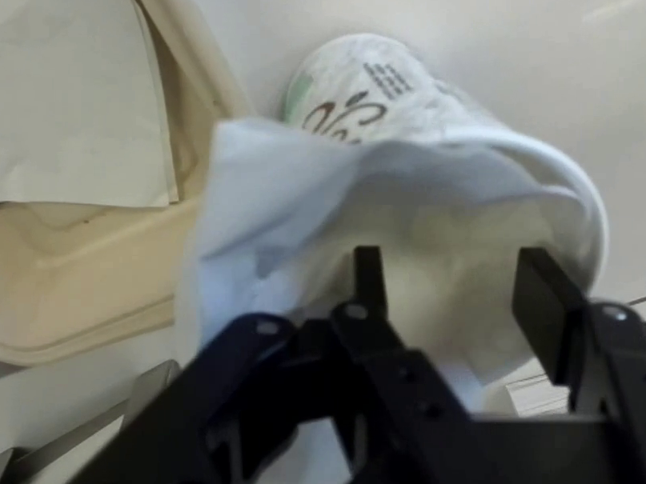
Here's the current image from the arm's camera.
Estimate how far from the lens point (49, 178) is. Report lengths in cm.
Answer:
about 24.8 centimetres
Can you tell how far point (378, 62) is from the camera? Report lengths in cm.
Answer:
about 18.8 centimetres
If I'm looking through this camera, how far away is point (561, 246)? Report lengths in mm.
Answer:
about 154 millimetres
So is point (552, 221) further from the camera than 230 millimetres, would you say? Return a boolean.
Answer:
false
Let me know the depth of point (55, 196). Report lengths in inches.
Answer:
about 9.9 inches
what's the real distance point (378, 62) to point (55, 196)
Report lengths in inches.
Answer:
about 6.0 inches
